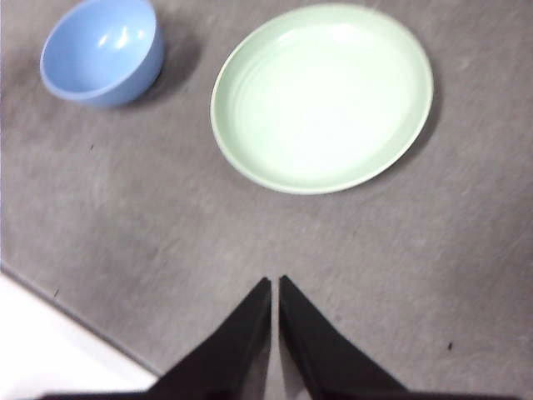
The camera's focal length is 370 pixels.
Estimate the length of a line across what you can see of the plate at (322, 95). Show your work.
Physical span ≈ 20.0 cm
Edge pixels: (211, 119), (432, 79)
Span in pixels = √((432 - 211)² + (119 - 79)²) = 225 px
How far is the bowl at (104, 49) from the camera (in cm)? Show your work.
Physical span ≈ 13.6 cm
Edge pixels: (41, 53), (164, 53)
Span in pixels = 164 - 41 = 123 px
Depth = focal length · physical span / span in pixels = 370 · 13.6 / 123 = 40.9 cm
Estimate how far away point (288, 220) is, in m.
0.33
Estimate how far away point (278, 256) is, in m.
0.32
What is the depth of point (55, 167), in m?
0.41
